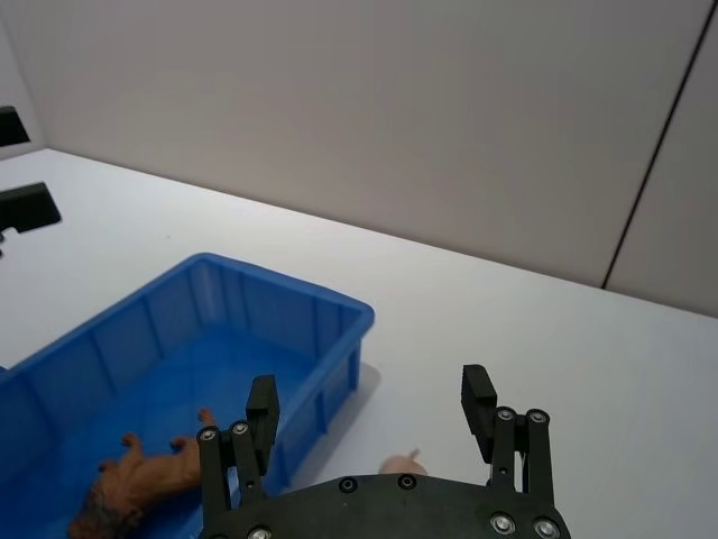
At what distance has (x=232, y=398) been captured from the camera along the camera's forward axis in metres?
0.347

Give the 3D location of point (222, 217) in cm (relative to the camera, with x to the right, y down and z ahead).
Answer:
(-18.4, -7.2, 60.5)

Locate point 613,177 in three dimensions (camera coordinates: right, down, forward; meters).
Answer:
(0.252, -0.090, 0.431)

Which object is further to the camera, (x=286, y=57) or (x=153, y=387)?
(x=286, y=57)

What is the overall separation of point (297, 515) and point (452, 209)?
0.459 metres

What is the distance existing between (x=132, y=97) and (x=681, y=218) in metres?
0.727

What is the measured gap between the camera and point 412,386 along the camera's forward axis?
1.198ft

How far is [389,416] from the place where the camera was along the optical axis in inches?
13.39

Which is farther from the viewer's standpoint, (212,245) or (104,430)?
(212,245)

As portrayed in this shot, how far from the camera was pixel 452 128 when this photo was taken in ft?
1.574

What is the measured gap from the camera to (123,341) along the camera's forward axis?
0.335 meters

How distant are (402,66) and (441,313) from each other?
265 millimetres

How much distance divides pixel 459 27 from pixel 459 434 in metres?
0.374

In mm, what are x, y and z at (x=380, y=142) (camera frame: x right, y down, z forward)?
(29, -152, 524)

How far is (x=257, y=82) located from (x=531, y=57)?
0.326m

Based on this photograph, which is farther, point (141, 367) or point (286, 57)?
point (286, 57)

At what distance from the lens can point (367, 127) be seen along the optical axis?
52.2cm

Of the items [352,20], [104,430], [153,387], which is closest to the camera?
[104,430]

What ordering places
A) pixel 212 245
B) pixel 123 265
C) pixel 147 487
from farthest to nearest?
pixel 212 245 > pixel 123 265 > pixel 147 487

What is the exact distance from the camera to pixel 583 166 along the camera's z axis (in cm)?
43.8

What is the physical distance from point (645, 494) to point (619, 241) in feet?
0.843

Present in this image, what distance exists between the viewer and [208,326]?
41.1cm

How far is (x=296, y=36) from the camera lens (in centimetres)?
50.5
